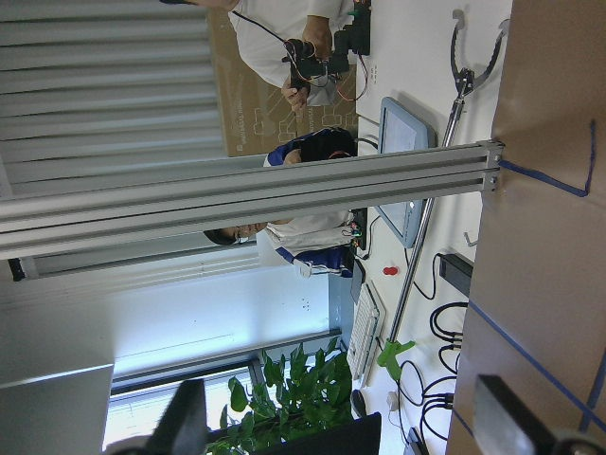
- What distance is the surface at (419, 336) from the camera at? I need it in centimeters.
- 106.2 centimeters
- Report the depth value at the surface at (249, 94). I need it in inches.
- 112.2 inches
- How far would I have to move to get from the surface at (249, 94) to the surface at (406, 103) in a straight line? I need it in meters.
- 2.057 meters
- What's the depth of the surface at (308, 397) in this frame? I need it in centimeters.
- 295.9 centimeters
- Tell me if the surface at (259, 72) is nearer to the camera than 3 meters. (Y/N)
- Y
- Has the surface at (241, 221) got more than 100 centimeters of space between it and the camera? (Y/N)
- N
